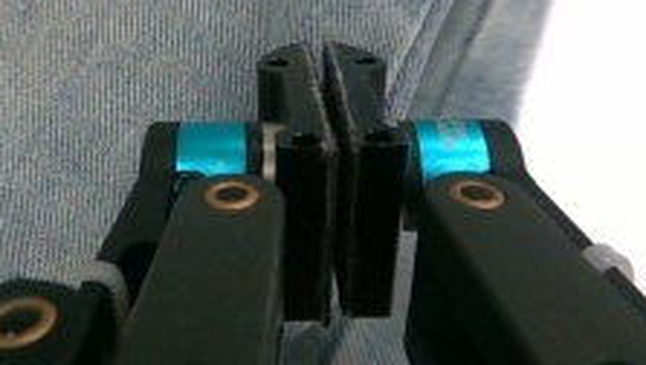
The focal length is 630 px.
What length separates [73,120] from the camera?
0.136m

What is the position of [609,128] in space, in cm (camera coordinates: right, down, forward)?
(6.3, -1.2, 14.4)

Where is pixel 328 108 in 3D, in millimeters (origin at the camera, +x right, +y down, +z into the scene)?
(1, -13, 107)

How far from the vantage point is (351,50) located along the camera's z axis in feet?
0.352

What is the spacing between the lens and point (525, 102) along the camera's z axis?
0.458 feet

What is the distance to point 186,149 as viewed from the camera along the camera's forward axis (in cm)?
8.8

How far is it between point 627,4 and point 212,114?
10.4cm

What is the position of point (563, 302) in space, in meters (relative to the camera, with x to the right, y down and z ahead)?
(0.022, 0.011, 0.062)

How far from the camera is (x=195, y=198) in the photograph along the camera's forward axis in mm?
74

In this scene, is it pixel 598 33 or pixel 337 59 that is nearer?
pixel 337 59

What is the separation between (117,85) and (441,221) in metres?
0.092

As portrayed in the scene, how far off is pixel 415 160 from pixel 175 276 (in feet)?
0.139

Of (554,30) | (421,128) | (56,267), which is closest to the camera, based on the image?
(421,128)

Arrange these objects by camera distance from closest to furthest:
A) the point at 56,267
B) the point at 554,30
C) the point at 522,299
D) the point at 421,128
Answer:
the point at 522,299 < the point at 421,128 < the point at 56,267 < the point at 554,30

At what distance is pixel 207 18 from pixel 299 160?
0.232 ft

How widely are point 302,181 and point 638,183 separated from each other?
0.086m

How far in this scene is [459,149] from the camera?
0.091 m

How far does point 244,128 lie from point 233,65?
0.053m

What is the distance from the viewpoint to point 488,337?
64mm

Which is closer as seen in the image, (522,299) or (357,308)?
(522,299)

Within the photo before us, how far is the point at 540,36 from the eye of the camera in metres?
0.144

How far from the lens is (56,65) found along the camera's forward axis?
0.457 ft

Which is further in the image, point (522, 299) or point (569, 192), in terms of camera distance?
point (569, 192)
